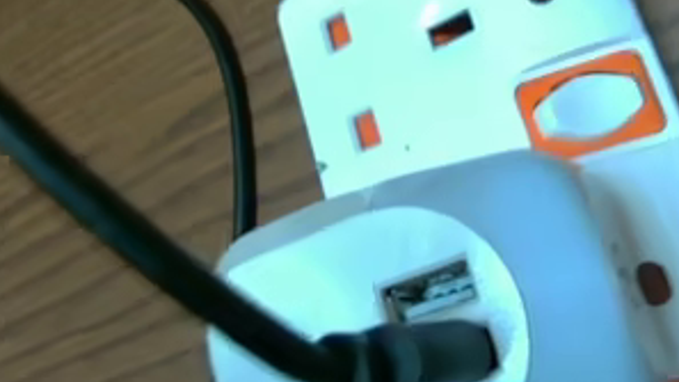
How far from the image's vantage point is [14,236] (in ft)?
0.79

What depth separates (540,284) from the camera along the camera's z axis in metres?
0.10

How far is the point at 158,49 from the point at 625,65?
0.13 meters

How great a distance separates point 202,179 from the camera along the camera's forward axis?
20.2 cm

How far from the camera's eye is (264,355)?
73mm

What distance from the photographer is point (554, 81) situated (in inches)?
5.21

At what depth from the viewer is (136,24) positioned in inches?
8.73

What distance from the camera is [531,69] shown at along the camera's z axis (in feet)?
0.44

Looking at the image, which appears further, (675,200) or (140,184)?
(140,184)

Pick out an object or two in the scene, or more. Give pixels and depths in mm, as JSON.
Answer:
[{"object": "socket", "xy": [488, 8], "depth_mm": 139}, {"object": "white adapter", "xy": [568, 328], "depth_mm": 94}]

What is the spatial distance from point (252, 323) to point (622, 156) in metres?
0.08

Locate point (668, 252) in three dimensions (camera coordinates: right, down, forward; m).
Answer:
(0.053, 0.010, 0.122)

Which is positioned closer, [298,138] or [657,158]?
[657,158]

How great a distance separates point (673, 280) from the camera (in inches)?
4.75

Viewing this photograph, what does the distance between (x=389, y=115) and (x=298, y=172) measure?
0.05 metres

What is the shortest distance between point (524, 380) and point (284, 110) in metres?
0.11

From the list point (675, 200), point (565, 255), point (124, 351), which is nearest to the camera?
point (565, 255)

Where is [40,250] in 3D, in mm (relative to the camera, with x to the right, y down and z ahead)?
(-96, 19, 232)
